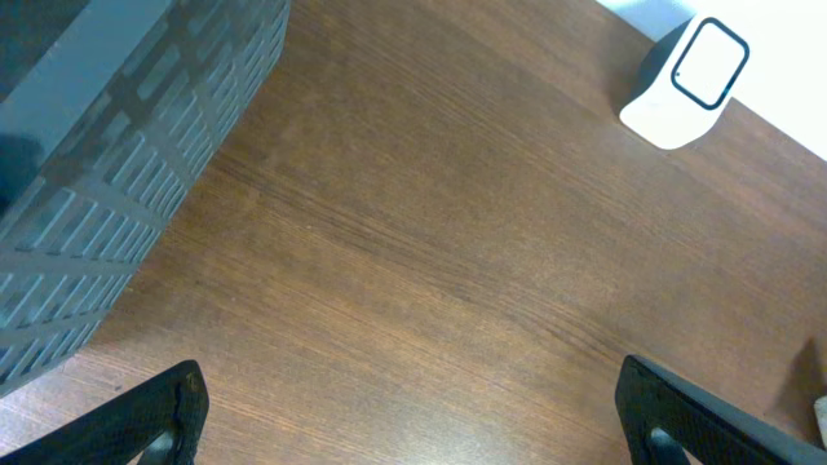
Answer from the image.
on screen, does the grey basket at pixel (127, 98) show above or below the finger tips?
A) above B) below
A
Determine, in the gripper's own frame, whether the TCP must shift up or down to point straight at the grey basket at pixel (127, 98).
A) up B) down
A
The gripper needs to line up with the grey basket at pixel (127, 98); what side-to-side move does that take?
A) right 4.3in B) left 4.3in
B
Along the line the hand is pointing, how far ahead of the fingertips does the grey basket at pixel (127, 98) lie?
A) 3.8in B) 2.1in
A
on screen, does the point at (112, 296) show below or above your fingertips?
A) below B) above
B
